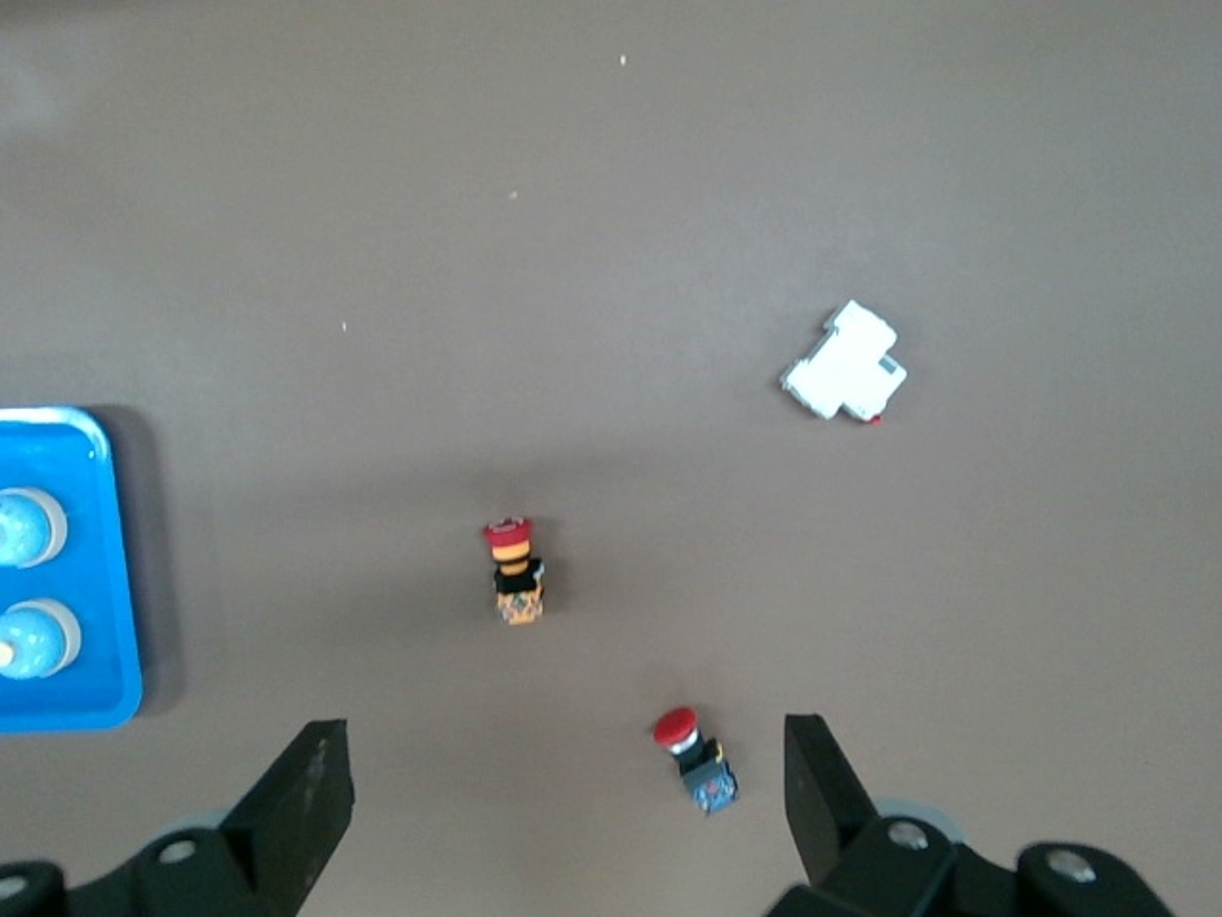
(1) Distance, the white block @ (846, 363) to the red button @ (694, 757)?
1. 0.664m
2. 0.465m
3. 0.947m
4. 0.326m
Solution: 4.
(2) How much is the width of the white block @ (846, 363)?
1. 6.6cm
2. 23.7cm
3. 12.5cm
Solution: 1.
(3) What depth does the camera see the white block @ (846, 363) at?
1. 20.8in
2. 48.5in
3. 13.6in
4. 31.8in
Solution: 1.
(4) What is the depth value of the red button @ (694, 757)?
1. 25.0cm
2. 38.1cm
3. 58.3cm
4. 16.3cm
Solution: 3.
